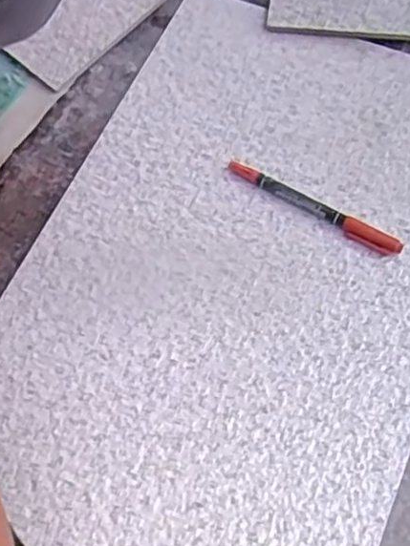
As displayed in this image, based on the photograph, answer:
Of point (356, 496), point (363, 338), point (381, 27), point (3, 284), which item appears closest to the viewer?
point (356, 496)

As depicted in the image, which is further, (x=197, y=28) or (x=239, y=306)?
(x=197, y=28)

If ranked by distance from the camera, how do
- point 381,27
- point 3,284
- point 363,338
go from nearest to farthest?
point 363,338 < point 3,284 < point 381,27

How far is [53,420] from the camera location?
17.24 inches

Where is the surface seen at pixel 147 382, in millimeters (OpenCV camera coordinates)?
(-39, 75, 447)

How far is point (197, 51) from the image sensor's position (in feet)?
1.96

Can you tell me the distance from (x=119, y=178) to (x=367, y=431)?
270 millimetres

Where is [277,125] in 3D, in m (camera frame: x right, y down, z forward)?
(0.060, -0.121, 0.544)

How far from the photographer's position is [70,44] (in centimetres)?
59.8

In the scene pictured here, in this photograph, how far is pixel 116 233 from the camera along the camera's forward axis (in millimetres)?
503

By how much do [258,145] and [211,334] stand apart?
171mm

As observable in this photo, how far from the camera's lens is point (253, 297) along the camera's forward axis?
0.47 metres

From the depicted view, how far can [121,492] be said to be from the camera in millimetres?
415

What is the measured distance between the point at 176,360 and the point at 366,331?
0.443 ft

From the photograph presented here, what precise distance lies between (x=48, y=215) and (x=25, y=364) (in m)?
0.12

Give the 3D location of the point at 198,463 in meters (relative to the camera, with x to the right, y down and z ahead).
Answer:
(-0.004, 0.124, 0.419)

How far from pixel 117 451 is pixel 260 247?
0.18 m

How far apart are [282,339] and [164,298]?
90mm

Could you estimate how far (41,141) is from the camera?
1.847 ft

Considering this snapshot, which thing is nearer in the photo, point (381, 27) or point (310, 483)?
point (310, 483)

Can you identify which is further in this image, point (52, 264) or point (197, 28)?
point (197, 28)

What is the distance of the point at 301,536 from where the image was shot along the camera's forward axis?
0.39 m

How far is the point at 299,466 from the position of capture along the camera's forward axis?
16.25 inches
